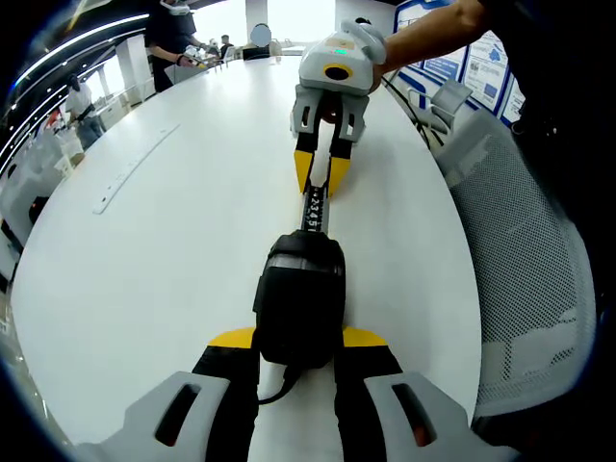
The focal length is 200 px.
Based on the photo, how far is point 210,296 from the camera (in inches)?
6.66

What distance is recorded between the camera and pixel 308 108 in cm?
19.8

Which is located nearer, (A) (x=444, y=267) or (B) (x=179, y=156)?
(A) (x=444, y=267)

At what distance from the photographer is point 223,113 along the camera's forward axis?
409 mm

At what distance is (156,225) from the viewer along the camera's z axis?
21.3 centimetres

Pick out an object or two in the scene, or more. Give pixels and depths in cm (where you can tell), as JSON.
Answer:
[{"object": "people", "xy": [177, 34]}, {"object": "tape measure", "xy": [299, 288], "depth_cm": 8.9}, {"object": "tabletop", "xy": [154, 242], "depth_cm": 19.9}]

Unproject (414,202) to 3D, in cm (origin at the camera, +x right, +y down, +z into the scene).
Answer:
(15.1, -4.4, 24.7)

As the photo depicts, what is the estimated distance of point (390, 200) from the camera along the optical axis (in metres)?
0.246

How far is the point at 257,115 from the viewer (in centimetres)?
39.1

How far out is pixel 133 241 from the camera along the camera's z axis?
198mm

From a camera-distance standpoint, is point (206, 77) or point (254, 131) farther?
point (206, 77)

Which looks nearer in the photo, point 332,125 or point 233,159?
point 233,159

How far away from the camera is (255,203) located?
23.5cm

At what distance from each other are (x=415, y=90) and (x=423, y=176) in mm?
2166

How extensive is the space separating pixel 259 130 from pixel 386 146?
0.239 meters

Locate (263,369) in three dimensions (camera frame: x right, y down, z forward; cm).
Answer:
(-3.3, 10.8, 13.6)

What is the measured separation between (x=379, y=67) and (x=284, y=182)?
0.691ft

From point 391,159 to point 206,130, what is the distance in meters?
0.369
